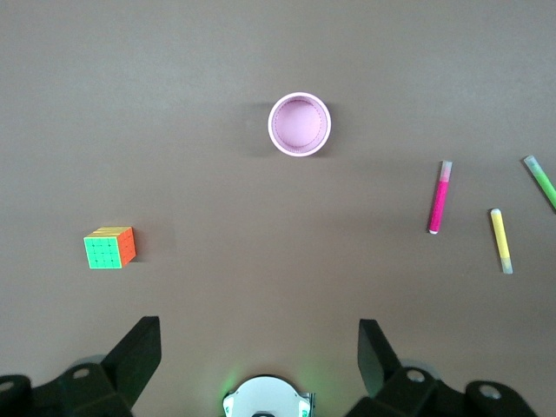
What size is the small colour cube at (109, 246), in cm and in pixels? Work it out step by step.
Physical size ≈ 7.6 cm
Endpoints: (109, 226), (110, 267)
Size in the image = √((110 − 109)² + (267 − 226)²) = 41 px
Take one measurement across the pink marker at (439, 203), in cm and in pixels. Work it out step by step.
Physical size ≈ 13.2 cm
Endpoints: (433, 234), (448, 160)
Size in the image = √((448 − 433)² + (234 − 160)²) = 76 px
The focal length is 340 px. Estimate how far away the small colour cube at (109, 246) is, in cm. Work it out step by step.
Distance = focal length × physical size ÷ size in the image = 340 × 7.6 ÷ 41 = 63.0 cm
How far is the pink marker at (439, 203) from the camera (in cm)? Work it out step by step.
Distance = focal length × physical size ÷ size in the image = 340 × 13.2 ÷ 76 = 59.1 cm
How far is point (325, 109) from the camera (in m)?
0.475
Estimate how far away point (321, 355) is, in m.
0.692
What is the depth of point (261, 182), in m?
0.602
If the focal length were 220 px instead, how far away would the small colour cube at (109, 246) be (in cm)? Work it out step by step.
Distance = focal length × physical size ÷ size in the image = 220 × 7.6 ÷ 41 = 40.8 cm
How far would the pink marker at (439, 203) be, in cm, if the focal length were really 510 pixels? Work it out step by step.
Distance = focal length × physical size ÷ size in the image = 510 × 13.2 ÷ 76 = 88.6 cm
